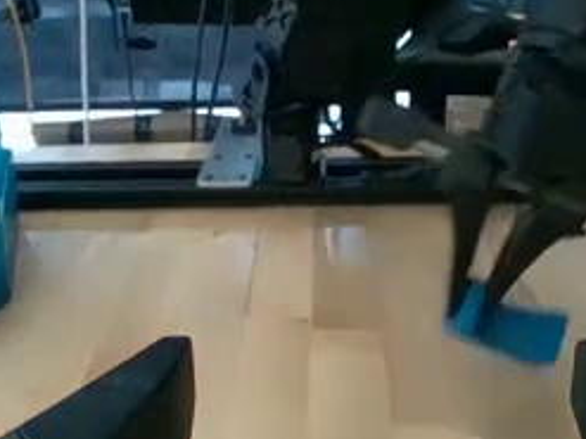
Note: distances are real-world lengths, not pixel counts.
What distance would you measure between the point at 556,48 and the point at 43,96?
3.241 metres

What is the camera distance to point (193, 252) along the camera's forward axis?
2.043 feet

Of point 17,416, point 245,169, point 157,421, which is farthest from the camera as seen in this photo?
point 245,169

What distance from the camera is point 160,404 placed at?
0.087 m

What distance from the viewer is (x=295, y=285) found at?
1.871 ft

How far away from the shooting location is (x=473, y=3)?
105.2 cm

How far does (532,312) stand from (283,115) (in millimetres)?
341

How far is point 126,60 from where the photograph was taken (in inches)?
46.84

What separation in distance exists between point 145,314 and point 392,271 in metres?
0.187

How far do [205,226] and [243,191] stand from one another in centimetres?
5.8

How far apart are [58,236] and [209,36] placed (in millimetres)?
514

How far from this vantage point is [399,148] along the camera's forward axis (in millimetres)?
400

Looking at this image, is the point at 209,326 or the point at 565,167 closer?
the point at 565,167

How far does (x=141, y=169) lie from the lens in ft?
2.473

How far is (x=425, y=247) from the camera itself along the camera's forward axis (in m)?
0.620

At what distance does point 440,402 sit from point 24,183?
1.519ft

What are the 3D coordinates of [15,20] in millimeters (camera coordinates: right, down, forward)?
(-831, -594, 2314)

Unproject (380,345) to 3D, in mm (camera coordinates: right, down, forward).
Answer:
(57, 82, 496)

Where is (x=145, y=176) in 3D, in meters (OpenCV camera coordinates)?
(-0.140, -0.040, 0.734)

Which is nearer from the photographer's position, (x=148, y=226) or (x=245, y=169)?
(x=148, y=226)

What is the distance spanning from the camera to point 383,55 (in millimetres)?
995

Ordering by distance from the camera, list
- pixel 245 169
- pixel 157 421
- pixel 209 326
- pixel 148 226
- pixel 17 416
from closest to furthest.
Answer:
pixel 157 421, pixel 17 416, pixel 209 326, pixel 148 226, pixel 245 169

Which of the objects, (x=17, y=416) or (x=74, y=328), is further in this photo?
(x=74, y=328)
